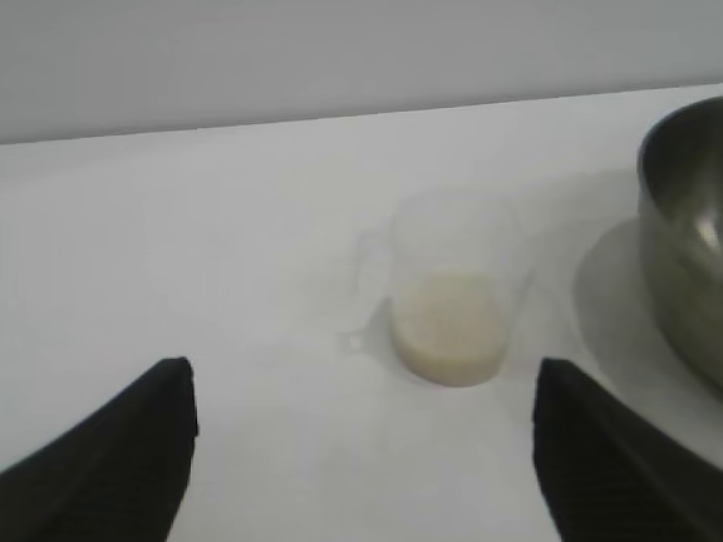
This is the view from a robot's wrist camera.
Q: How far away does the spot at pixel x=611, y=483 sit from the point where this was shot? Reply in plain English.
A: I'd say 9.2 cm.
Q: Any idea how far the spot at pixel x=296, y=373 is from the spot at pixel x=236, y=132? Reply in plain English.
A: Around 25.4 cm.
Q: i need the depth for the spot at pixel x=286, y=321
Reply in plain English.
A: About 35.3 cm from the camera.
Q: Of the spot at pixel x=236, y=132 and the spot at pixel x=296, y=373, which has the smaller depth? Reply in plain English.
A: The spot at pixel x=296, y=373 is in front.
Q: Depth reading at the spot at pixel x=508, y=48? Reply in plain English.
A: That's 52.1 cm.
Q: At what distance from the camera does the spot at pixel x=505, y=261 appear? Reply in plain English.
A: It's roughly 36.1 cm from the lens.
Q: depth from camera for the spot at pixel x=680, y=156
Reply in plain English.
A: Estimated at 35.9 cm.
